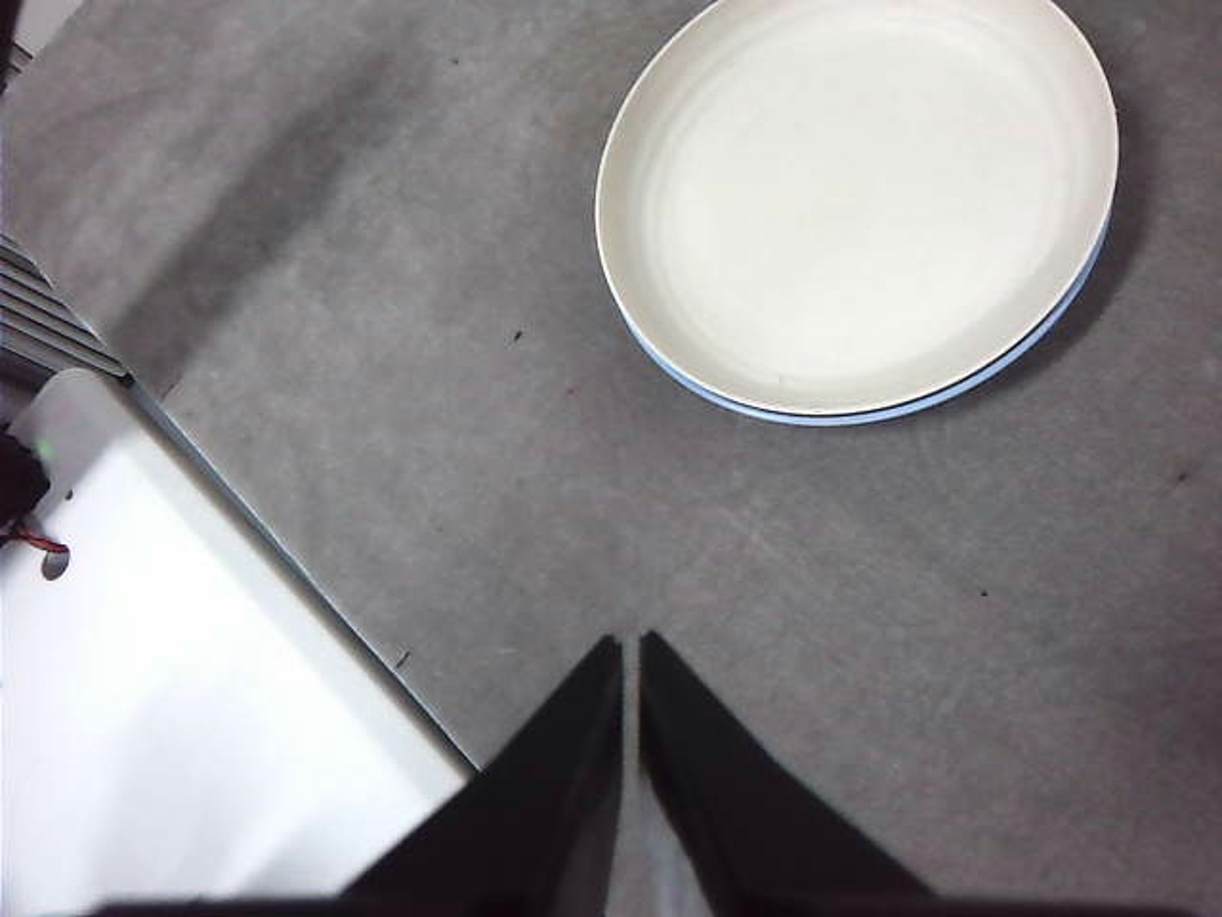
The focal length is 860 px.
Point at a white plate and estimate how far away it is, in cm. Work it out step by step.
Location: (860, 190)
Opposite edges: (596, 213), (1110, 213)
Size in the image = 1110 − 596 = 514 px
Physical size ≈ 19.9 cm
Depth = focal length × physical size / size in the image = 860 × 19.9 / 514 = 33.3 cm
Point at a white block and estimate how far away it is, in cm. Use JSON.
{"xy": [174, 726], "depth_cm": 40.3}
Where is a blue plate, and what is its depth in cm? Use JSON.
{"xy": [890, 415], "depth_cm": 32.2}
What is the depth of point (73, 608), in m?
0.446
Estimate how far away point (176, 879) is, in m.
0.379
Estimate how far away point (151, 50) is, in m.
0.578
